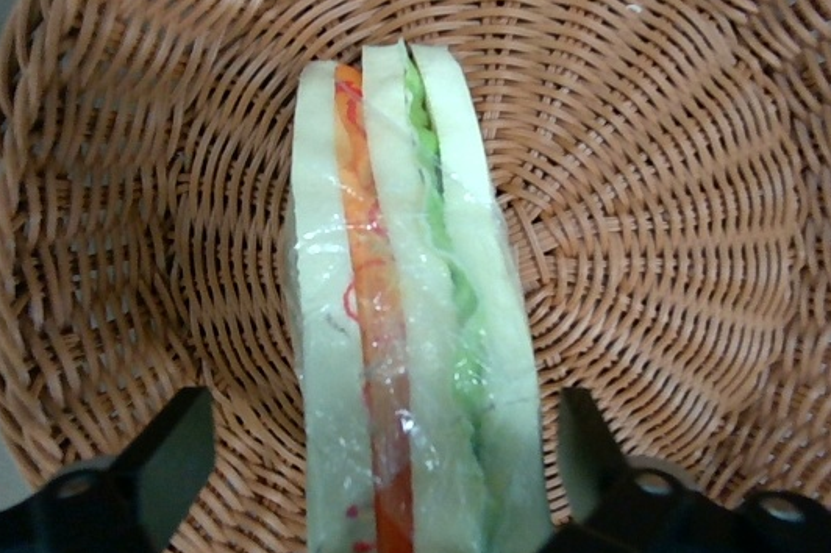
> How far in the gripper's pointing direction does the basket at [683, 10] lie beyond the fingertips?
About 0.046 m
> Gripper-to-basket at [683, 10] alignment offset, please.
0.091 m right / 0.109 m up
